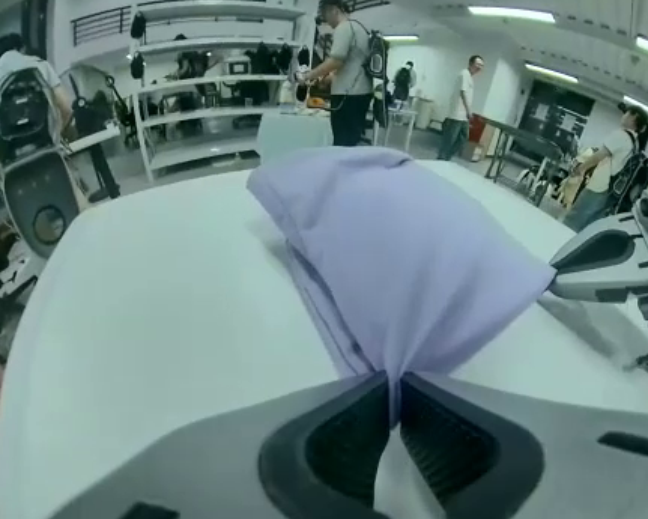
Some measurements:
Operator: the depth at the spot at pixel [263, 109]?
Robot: ~2.67 m
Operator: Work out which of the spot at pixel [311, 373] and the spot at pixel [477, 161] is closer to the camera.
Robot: the spot at pixel [311, 373]
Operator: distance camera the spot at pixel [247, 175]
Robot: ~0.35 m
